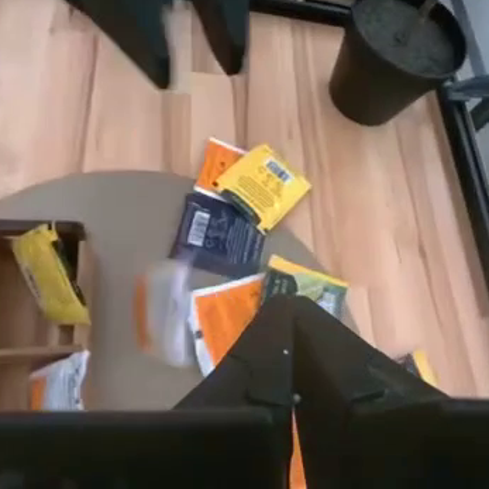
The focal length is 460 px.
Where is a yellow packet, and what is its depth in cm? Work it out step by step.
Location: (257, 185)
Edges: (237, 163), (289, 209)
Span in pixels = √((289 - 237)² + (209 - 163)²) = 69 px
Physical span ≈ 6.3 cm
Depth = focal length · physical span / span in pixels = 460 · 6.3 / 69 = 42.0 cm
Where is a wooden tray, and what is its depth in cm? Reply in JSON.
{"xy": [13, 354], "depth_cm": 27.7}
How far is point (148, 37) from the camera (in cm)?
10.4
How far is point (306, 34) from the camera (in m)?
0.528
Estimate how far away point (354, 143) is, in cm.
48.1
